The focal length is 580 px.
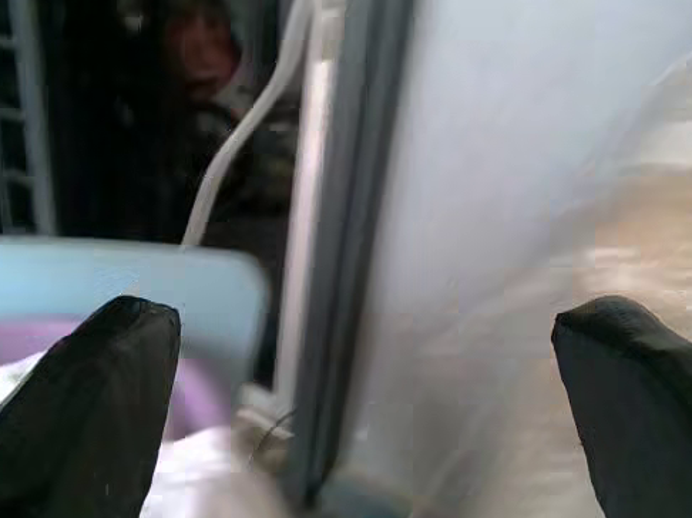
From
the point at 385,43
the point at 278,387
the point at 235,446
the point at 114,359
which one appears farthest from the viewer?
the point at 278,387

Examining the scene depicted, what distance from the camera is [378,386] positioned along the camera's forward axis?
2.932 feet

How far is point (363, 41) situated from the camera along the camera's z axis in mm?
710

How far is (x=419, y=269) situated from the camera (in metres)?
0.822

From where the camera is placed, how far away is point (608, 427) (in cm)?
8.6

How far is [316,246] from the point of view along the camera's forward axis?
0.853m

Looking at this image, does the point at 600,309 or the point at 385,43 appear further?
the point at 385,43

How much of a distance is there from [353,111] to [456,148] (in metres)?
0.143

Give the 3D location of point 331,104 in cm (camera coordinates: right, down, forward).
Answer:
(-2.0, -20.2, 76.4)

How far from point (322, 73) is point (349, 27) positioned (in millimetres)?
151

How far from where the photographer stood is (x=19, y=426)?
60 millimetres

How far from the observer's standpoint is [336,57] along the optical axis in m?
0.725

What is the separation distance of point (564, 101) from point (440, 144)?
158mm

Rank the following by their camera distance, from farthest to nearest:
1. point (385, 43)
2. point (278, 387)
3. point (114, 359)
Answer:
1. point (278, 387)
2. point (385, 43)
3. point (114, 359)

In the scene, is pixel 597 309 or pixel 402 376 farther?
pixel 402 376

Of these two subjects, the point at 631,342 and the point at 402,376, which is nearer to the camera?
the point at 631,342

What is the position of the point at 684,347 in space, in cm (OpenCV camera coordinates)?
(4.4, 1.2, 7.6)

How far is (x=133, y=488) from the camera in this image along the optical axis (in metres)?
0.080

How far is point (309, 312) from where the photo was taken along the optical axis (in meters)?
0.887

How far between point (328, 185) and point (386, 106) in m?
0.138

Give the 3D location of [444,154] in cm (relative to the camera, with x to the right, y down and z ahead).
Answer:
(12.5, -13.3, 74.4)

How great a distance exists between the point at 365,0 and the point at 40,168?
2.387 feet

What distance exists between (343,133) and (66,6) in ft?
2.027
